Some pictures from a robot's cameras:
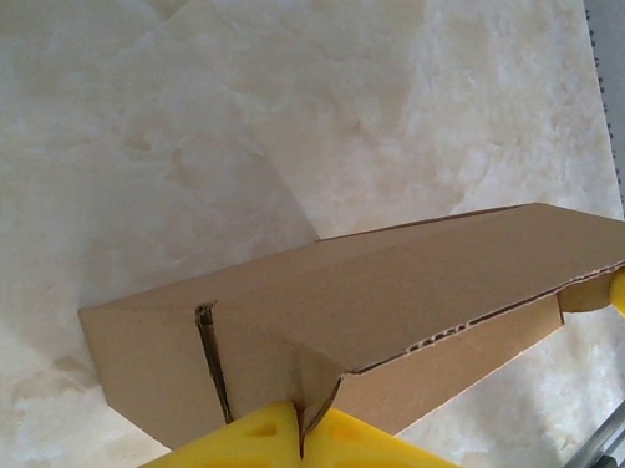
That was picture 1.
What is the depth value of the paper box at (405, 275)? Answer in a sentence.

The camera sees the paper box at (405, 275) at a depth of 12 cm.

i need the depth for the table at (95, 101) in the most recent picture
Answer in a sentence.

From the lens, the table at (95, 101) in the most recent picture is about 24 cm away.

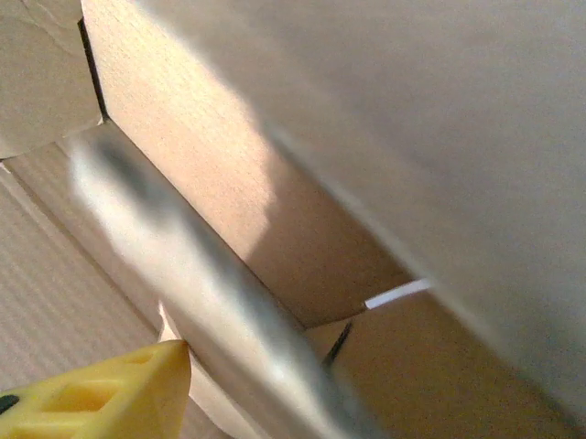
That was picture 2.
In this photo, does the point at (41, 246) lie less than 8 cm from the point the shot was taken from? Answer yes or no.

no

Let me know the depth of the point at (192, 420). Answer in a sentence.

Measured from the camera, the point at (192, 420) is 14 cm away.

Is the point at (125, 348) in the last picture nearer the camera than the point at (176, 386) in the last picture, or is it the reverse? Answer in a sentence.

Of the point at (125, 348) in the last picture and the point at (176, 386) in the last picture, the camera is closer to the point at (176, 386) in the last picture.

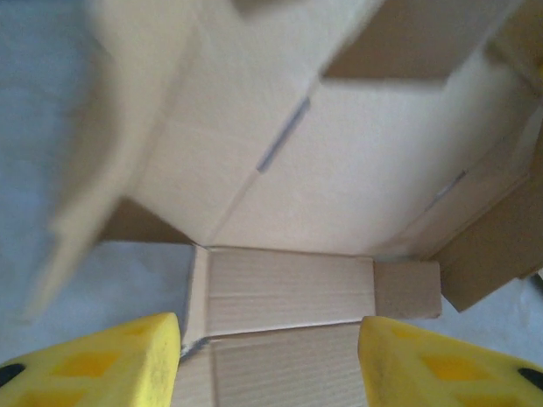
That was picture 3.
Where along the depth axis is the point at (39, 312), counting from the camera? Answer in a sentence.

The depth of the point at (39, 312) is 19 cm.

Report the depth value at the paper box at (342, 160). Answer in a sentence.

The distance from the camera to the paper box at (342, 160) is 18 cm.

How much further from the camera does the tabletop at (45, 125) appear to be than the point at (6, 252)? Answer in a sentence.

The range offset of the tabletop at (45, 125) beyond the point at (6, 252) is 4 cm.

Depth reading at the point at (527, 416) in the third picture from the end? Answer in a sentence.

The point at (527, 416) in the third picture from the end has a depth from the camera of 44 cm.

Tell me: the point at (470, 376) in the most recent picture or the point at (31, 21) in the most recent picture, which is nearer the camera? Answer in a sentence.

Out of the point at (470, 376) in the most recent picture and the point at (31, 21) in the most recent picture, closest to the camera is the point at (470, 376) in the most recent picture.

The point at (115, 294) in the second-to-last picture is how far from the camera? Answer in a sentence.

From the lens, the point at (115, 294) in the second-to-last picture is about 15 cm away.

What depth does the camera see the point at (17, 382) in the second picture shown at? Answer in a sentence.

The z-distance from the camera to the point at (17, 382) in the second picture shown is 13 cm.

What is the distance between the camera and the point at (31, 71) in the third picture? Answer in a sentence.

The camera is separated from the point at (31, 71) in the third picture by 25 cm.

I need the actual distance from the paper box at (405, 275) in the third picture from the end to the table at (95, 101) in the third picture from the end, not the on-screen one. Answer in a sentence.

The distance of the paper box at (405, 275) in the third picture from the end from the table at (95, 101) in the third picture from the end is about 20 cm.

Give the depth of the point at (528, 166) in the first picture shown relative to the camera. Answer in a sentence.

Relative to the camera, the point at (528, 166) in the first picture shown sits at a depth of 47 cm.

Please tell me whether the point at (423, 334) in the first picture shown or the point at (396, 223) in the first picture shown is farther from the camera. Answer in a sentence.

Of the point at (423, 334) in the first picture shown and the point at (396, 223) in the first picture shown, the one sitting further away is the point at (396, 223) in the first picture shown.

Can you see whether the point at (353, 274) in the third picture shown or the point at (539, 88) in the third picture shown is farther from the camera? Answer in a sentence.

From the camera's viewpoint, the farther of the point at (353, 274) in the third picture shown and the point at (539, 88) in the third picture shown is the point at (353, 274) in the third picture shown.

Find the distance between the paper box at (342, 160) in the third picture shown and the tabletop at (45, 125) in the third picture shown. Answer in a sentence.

The vector from the paper box at (342, 160) in the third picture shown to the tabletop at (45, 125) in the third picture shown has a length of 21 cm.

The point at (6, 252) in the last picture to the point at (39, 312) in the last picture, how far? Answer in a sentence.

The point at (6, 252) in the last picture and the point at (39, 312) in the last picture sit about 4 cm from each other.

